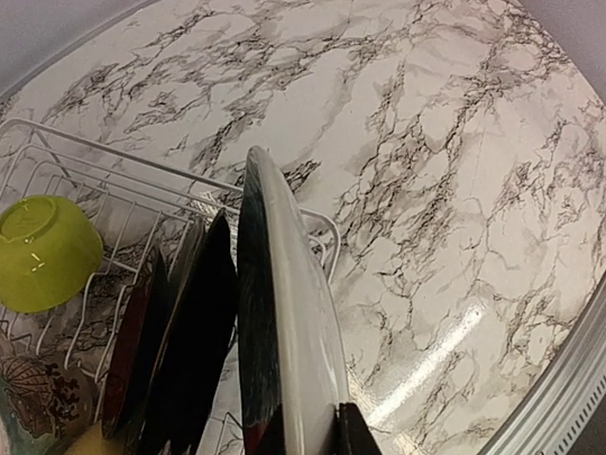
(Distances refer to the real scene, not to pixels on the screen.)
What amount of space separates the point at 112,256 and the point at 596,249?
0.641 metres

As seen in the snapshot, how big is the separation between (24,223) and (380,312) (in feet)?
1.131

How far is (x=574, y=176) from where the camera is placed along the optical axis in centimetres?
47.3

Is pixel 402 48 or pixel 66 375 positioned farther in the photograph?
pixel 402 48

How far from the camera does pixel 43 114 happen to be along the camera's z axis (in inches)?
14.57

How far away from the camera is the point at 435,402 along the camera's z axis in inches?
14.47

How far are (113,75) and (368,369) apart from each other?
442 millimetres

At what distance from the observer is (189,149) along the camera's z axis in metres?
0.388

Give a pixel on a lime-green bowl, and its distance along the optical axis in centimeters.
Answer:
(43, 252), 24.3 centimeters

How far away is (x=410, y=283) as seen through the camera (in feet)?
1.289

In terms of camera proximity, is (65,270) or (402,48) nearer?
(65,270)

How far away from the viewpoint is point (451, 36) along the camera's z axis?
0.491 meters

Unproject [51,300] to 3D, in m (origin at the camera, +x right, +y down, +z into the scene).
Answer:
(-0.196, 0.057, 0.247)

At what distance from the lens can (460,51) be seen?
487 mm

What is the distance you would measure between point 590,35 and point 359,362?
694 mm

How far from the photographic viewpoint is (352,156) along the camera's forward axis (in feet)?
1.365

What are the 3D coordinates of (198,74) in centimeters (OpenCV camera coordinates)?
(-12.4, -17.9, 41.0)

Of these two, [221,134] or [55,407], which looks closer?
[55,407]
